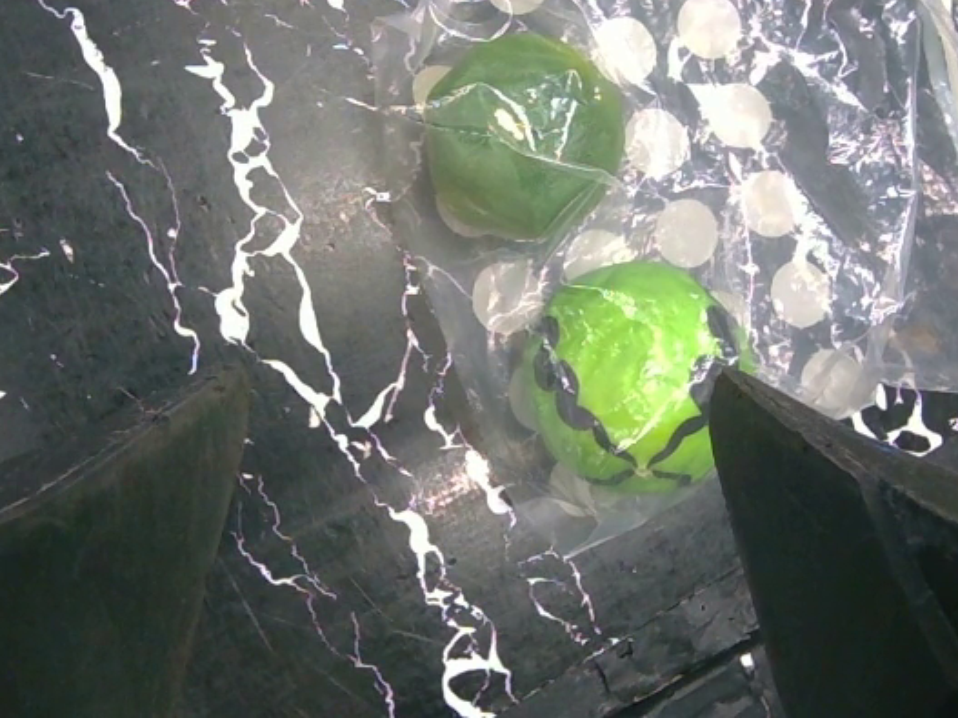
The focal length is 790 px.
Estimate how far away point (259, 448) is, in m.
0.295
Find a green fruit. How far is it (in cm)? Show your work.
Position in the image: (526, 119)
Endpoints: (520, 33), (529, 238)
Span in the image = √((529 − 520)² + (238 − 33)²) = 205 px
Physical span ≈ 7.1 cm
Depth = focal length × physical span ÷ span in the image = 790 × 7.1 ÷ 205 = 27.4 cm
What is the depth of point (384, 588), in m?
0.300
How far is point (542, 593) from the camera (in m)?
0.313
